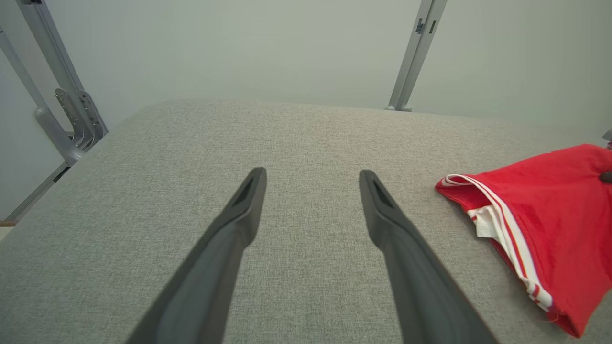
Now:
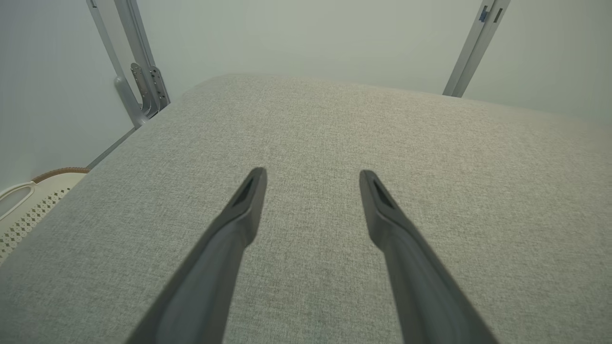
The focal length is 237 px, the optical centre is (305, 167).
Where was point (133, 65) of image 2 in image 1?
[57, 91]
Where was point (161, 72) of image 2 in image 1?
[91, 97]
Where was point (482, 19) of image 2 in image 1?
[418, 31]
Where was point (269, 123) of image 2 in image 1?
[207, 164]
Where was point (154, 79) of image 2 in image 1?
[84, 105]
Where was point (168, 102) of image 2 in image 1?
[104, 129]
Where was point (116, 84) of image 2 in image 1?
[37, 116]
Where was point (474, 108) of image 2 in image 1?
[415, 125]
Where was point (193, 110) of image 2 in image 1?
[119, 154]
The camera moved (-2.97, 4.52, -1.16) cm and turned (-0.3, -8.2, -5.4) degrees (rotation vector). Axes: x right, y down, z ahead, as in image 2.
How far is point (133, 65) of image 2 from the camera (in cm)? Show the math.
Same point in image 1: (57, 91)
Lens distortion: too large to triangulate
Estimated depth ≈ 68.3 cm
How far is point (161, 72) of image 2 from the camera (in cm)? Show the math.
Same point in image 1: (91, 97)
Lens distortion: too large to triangulate
Estimated depth ≈ 73.3 cm
